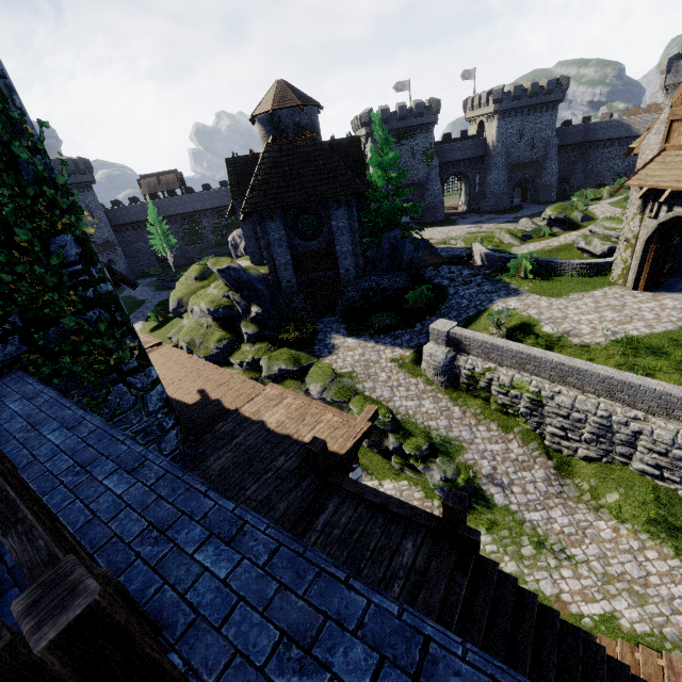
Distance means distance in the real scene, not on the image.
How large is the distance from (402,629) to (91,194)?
6285 cm

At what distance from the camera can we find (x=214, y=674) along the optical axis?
192 centimetres

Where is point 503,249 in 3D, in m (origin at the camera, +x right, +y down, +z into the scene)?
(14.81, -8.30, 31.08)

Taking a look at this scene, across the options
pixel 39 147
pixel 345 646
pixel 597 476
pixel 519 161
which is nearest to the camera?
pixel 345 646

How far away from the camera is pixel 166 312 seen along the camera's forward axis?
3594 centimetres

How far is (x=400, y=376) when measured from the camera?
58.1 feet

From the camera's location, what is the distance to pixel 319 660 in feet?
6.25

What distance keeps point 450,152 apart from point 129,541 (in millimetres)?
65822

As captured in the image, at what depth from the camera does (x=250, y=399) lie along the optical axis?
10898 mm

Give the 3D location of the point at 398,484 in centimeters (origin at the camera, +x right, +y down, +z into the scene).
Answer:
(237, 597, 1420)

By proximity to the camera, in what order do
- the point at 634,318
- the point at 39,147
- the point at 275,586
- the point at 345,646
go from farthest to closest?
the point at 634,318, the point at 39,147, the point at 275,586, the point at 345,646

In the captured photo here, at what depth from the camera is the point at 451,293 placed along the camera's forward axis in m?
20.5

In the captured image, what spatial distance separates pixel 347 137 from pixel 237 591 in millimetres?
34247

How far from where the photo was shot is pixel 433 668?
1802mm

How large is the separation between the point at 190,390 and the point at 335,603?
11367 mm

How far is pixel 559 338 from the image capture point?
47.5 ft

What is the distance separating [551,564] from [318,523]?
29.1 ft

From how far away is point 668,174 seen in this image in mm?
13586

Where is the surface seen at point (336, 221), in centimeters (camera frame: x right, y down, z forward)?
(-29, -713, 2028)

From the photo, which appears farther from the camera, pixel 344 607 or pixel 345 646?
pixel 344 607

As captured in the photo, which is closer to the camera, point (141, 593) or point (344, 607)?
point (344, 607)

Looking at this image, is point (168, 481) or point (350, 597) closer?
point (350, 597)

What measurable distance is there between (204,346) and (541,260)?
70.3ft
